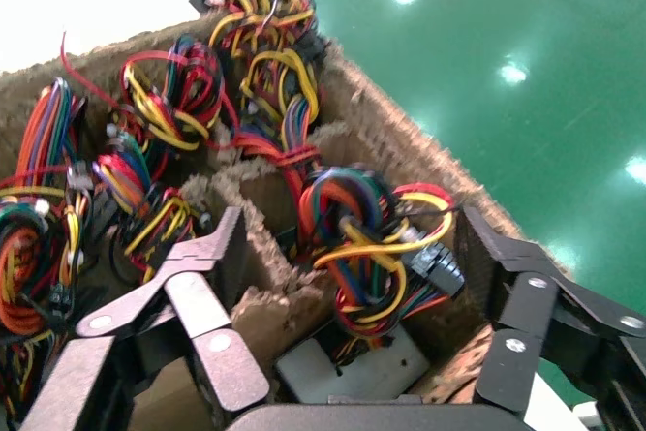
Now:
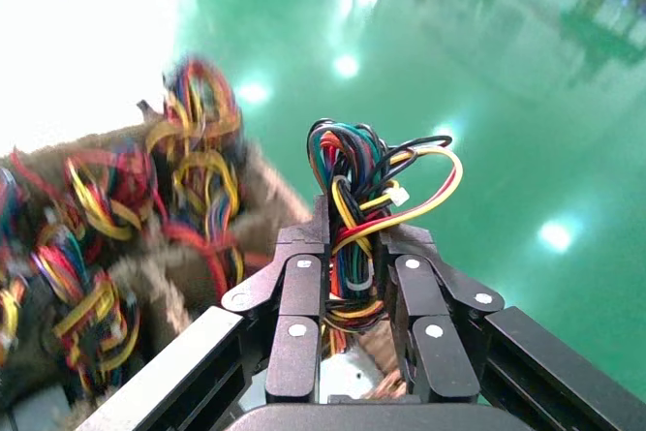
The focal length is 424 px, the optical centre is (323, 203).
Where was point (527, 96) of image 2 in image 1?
[616, 8]
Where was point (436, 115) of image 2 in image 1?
[508, 38]
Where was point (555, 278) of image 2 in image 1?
out of view
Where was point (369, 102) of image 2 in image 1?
[432, 28]
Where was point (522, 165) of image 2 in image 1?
[610, 88]
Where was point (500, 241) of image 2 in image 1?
[584, 174]
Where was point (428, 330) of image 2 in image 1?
on the gripper
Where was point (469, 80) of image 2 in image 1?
out of view
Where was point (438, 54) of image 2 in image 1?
out of view
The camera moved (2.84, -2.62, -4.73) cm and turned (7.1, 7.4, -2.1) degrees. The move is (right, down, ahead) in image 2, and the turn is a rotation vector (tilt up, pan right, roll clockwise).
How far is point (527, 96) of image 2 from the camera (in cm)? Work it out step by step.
Same point in image 1: (616, 8)
Lens distortion: small
Corrected for the turn = (616, 8) rotated by (-7.1, -7.4, 2.1) degrees = (536, 89)
Disparity in x = 536 − 527 = 9 px, too small to triangulate
Depth by eye ≈ 207.9 cm
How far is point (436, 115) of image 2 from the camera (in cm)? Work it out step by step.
Same point in image 1: (508, 38)
Lens distortion: small
Corrected for the turn = (508, 38) rotated by (-7.1, -7.4, 2.1) degrees = (445, 107)
Disparity in x = 445 − 436 = 9 px, too small to triangulate
Depth by eye ≈ 182.6 cm
